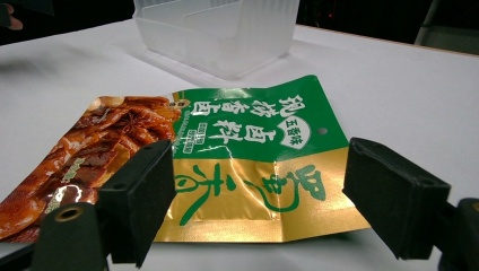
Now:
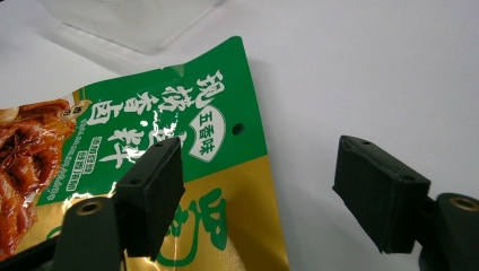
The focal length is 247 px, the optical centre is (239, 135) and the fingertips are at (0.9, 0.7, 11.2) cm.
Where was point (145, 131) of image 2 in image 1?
[242, 124]
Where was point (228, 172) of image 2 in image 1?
[318, 155]
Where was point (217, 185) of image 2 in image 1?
[310, 163]
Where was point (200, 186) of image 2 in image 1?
[295, 163]
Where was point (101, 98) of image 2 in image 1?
[199, 99]
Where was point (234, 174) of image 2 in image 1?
[323, 156]
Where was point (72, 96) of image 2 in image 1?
[172, 95]
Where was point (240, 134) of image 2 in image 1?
[324, 134]
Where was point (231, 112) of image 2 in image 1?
[313, 120]
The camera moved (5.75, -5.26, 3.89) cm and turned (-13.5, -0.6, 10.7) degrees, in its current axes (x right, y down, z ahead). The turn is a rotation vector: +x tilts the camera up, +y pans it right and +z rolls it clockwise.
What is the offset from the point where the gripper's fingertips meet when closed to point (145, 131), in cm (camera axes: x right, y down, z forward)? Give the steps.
Match in image 1: (242, 124)
Lens distortion: small
Corrected for the turn = (242, 124) rotated by (13.5, 0.6, -10.7) degrees = (237, 64)
Shift in x = 237 - 145 = 92 px
Pixels from centre = 237 - 239 = -2 px
Depth = (focal length * move right - pixels from centre * move ahead) / shift = (247 * 5.75 - (-2) * 3.89) / 92 = (1420.25 - (-7.78)) / 92 = 1428.03 / 92 = 15.5 cm
Right of the camera = (x - centre x) * depth / focal length = (145 - 239) * 15.5 / 247 = -5.9 cm
Down from the camera = (y - centre y) * depth / focal length = (131 - 135) * 15.5 / 247 = -0.3 cm
Offset = (right, down, depth) - fingertips = (-5.9, -0.3, 15.5) - (0.9, 0.7, 11.2) = (-6.8, -1.0, 4.3) cm
Between the fingers? no
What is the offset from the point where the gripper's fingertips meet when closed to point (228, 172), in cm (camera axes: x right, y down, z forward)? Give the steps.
Match in image 1: (318, 155)
Lens distortion: small
Corrected for the turn = (318, 155) rotated by (13.5, 0.6, -10.7) degrees = (319, 81)
Shift in x = 319 - 228 = 91 px
Pixels from centre = 319 - 239 = 80 px
Depth = (focal length * move right - pixels from centre * move ahead) / shift = (247 * 5.75 - 80 * 3.89) / 91 = (1420.25 - 311.2) / 91 = 1109.05 / 91 = 12.2 cm
Right of the camera = (x - centre x) * depth / focal length = (228 - 239) * 12.2 / 247 = -0.5 cm
Down from the camera = (y - centre y) * depth / focal length = (172 - 135) * 12.2 / 247 = 1.8 cm
Offset = (right, down, depth) - fingertips = (-0.5, 1.8, 12.2) - (0.9, 0.7, 11.2) = (-1.4, 1.1, 1.0) cm
Between the fingers? maybe
